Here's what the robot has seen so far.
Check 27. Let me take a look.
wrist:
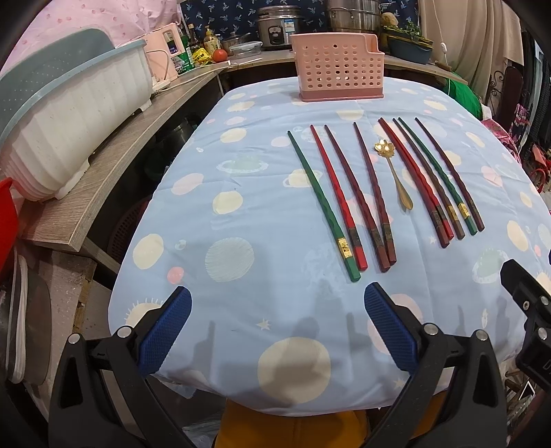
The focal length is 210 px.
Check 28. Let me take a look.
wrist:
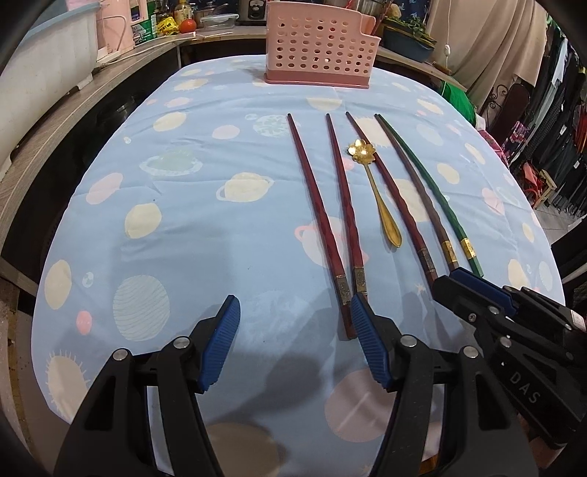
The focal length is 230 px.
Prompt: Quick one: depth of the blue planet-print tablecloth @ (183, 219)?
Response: Around 15.3 centimeters.

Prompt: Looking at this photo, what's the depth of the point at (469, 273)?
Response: Around 11.2 centimeters.

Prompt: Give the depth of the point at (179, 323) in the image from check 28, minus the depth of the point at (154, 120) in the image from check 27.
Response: -18.0 centimeters.

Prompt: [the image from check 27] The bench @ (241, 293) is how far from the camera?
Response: Around 16.5 centimeters.

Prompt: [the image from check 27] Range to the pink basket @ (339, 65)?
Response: Around 30.7 centimeters.

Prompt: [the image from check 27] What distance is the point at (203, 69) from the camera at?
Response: Around 58.5 centimeters.

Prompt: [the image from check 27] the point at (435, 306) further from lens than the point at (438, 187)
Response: No.

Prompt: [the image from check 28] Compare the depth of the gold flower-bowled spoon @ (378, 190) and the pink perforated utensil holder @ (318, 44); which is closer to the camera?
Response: The gold flower-bowled spoon.

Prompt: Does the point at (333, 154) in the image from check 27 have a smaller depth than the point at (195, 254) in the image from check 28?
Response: No.

